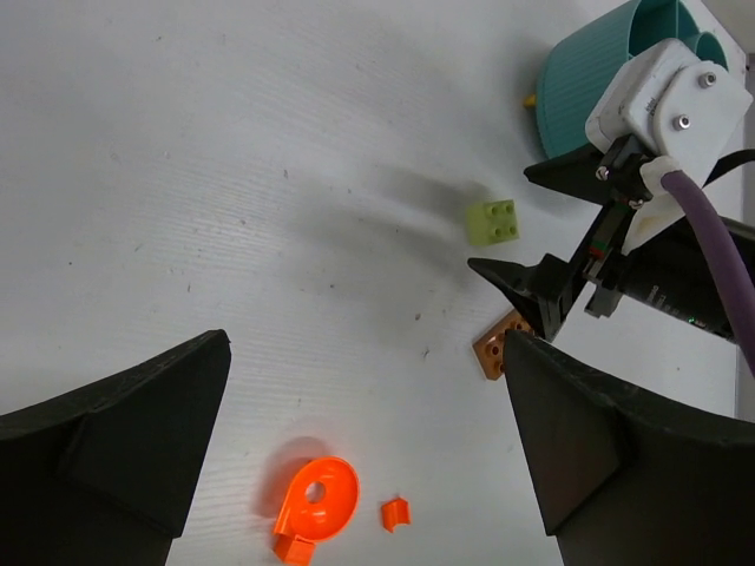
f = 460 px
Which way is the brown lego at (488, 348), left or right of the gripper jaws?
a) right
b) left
a
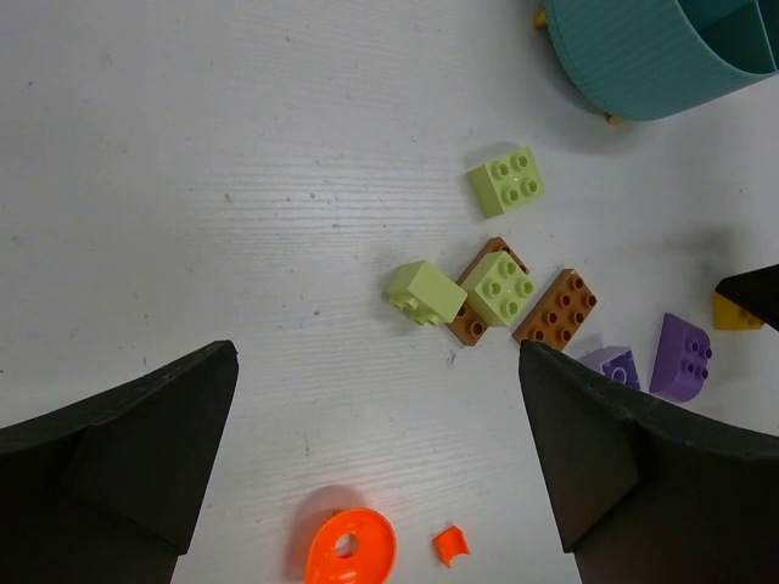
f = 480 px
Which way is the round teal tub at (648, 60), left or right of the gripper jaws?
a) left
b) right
b
